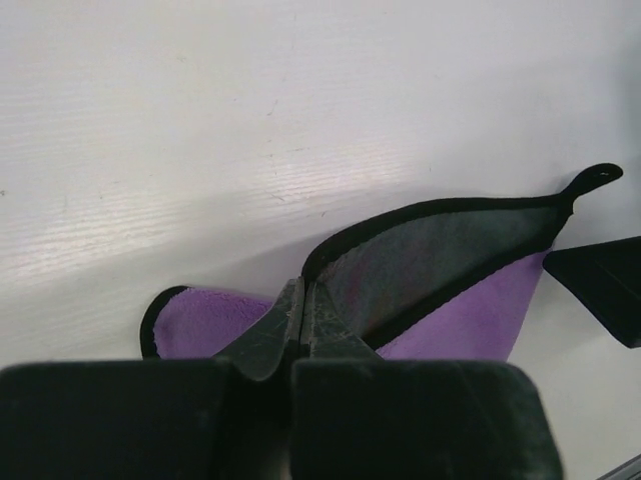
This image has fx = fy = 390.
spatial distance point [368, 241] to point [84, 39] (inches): 7.8
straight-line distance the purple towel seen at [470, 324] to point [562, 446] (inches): 5.7
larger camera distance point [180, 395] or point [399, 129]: point [399, 129]
